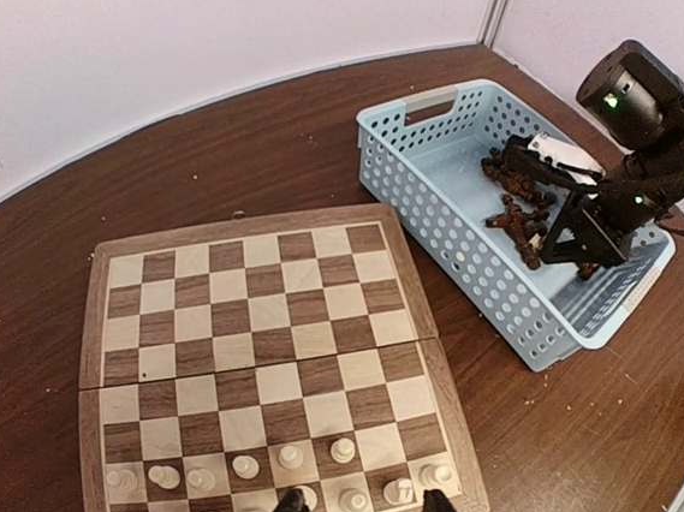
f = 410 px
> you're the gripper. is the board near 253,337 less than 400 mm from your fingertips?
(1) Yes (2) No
1
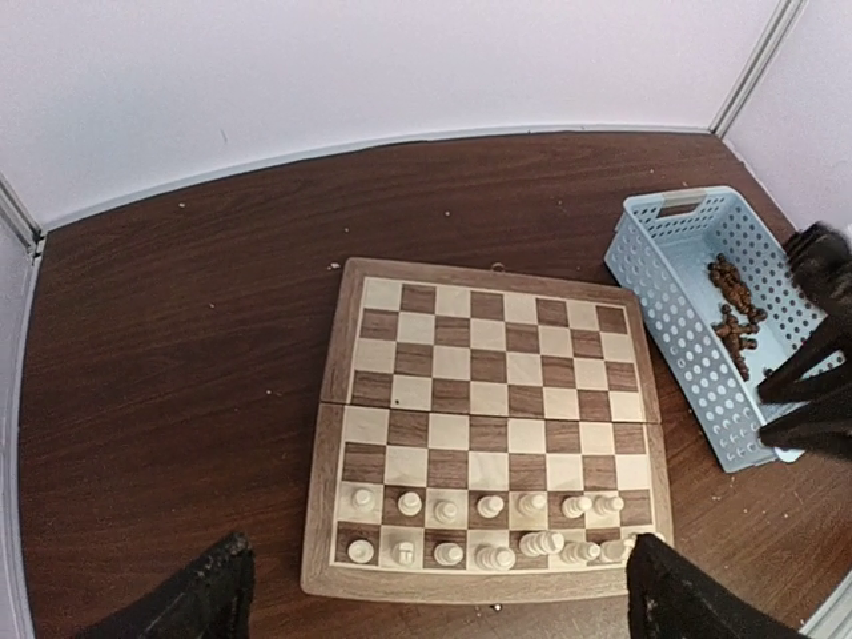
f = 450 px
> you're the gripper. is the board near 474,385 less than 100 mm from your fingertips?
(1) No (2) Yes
1
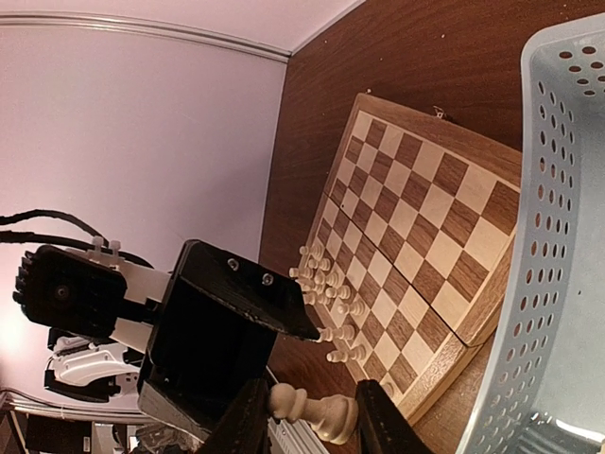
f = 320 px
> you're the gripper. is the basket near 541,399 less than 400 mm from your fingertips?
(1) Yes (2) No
1
